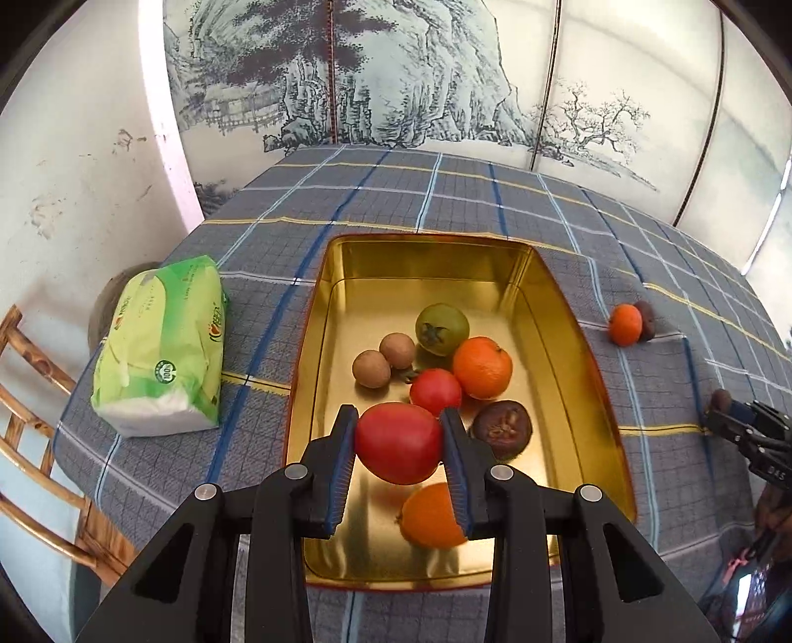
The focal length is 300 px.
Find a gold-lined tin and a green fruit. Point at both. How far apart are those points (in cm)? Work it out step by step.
Gold-lined tin: at (559, 307), depth ≈ 20.3 cm
Green fruit: at (441, 328), depth ≈ 19.9 cm
Gap in the image plane ≈ 9.3 cm
Depth gap = 20.3 − 19.9 = 0.4 cm
Straight-line distance = √(gap in the image plane² + depth gap²) = √(9.3² + 0.4²) = 9.3 cm
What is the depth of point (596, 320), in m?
0.257
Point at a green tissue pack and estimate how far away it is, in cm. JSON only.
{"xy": [161, 341], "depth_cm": 15.2}
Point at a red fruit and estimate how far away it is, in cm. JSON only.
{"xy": [398, 441], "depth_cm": 9.9}
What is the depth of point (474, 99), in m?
0.520
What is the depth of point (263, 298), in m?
0.256
